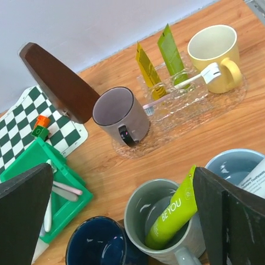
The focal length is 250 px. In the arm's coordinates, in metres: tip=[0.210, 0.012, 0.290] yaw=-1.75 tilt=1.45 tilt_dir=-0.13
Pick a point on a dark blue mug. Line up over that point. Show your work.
Dark blue mug: at (99, 252)
Going straight down, the gripper lands at: (191, 230)
Gap right in the image ≈ -0.151 m
Gap up in the image ≈ -0.006 m
Image right, in the arm's axes = (cos(yaw), sin(yaw)) = (cos(-1.75), sin(-1.75)) = (-0.178, -0.984)
Image up, in the arm's axes = (-sin(yaw), cos(yaw)) = (0.984, -0.178)
Move = gap right × image right + gap up × image up = -0.151 × (-0.178, -0.984) + (-0.006) × (0.984, -0.178) = (0.021, 0.150) m
Goal = tip + move = (0.210, 0.012) + (0.021, 0.150) = (0.231, 0.162) m
Length of the move = √(0.021² + 0.150²) = 0.151 m
Already lined up (within 0.02 m)? 0.151 ≥ 0.02, so no
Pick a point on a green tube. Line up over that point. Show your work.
Green tube: at (175, 208)
Going straight down, the gripper lands at: (191, 230)
Gap right in the image ≈ -0.012 m
Gap up in the image ≈ 0.023 m
Image right, in the arm's axes = (cos(yaw), sin(yaw)) = (cos(-1.75), sin(-1.75)) = (-0.178, -0.984)
Image up, in the arm's axes = (-sin(yaw), cos(yaw)) = (0.984, -0.178)
Move = gap right × image right + gap up × image up = -0.012 × (-0.178, -0.984) + 0.023 × (0.984, -0.178) = (0.025, 0.008) m
Goal = tip + move = (0.210, 0.012) + (0.025, 0.008) = (0.235, 0.020) m
Length of the move = √(0.025² + 0.008²) = 0.026 m
Already lined up (within 0.02 m)? 0.026 ≥ 0.02, so no
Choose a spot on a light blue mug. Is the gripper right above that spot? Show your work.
Light blue mug: at (231, 167)
Going straight down, the gripper lands at: (191, 230)
Gap right in the image ≈ 0.056 m
Gap up in the image ≈ 0.075 m
Image right, in the arm's axes = (cos(yaw), sin(yaw)) = (cos(-1.75), sin(-1.75)) = (-0.178, -0.984)
Image up, in the arm's axes = (-sin(yaw), cos(yaw)) = (0.984, -0.178)
Move = gap right × image right + gap up × image up = 0.056 × (-0.178, -0.984) + 0.075 × (0.984, -0.178) = (0.064, -0.068) m
Goal = tip + move = (0.210, 0.012) + (0.064, -0.068) = (0.274, -0.056) m
Length of the move = √(0.064² + (-0.068)²) = 0.093 m
Lined up (within 0.02 m)? 0.093 ≥ 0.02, so no
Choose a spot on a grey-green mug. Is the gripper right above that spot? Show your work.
Grey-green mug: at (138, 213)
Going straight down, the gripper lands at: (191, 230)
Gap right in the image ≈ -0.076 m
Gap up in the image ≈ 0.036 m
Image right, in the arm's axes = (cos(yaw), sin(yaw)) = (cos(-1.75), sin(-1.75)) = (-0.178, -0.984)
Image up, in the arm's axes = (-sin(yaw), cos(yaw)) = (0.984, -0.178)
Move = gap right × image right + gap up × image up = -0.076 × (-0.178, -0.984) + 0.036 × (0.984, -0.178) = (0.049, 0.068) m
Goal = tip + move = (0.210, 0.012) + (0.049, 0.068) = (0.259, 0.080) m
Length of the move = √(0.049² + 0.068²) = 0.084 m
Lined up (within 0.02 m)? 0.084 ≥ 0.02, so no
